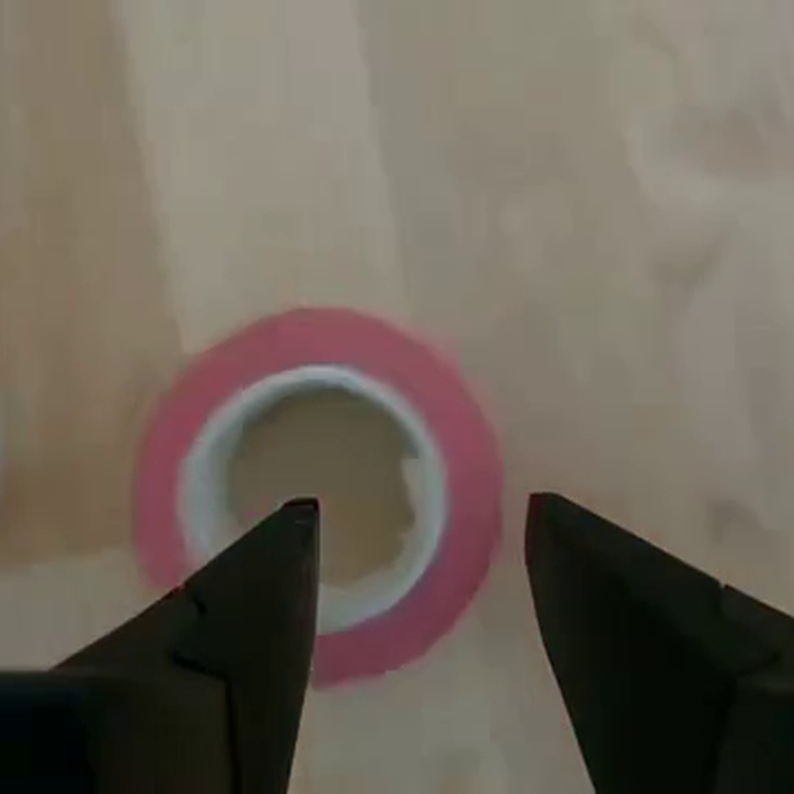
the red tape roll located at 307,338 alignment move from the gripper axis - left 1.8 cm, up 2.4 cm
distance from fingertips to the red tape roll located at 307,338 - 3.5 cm
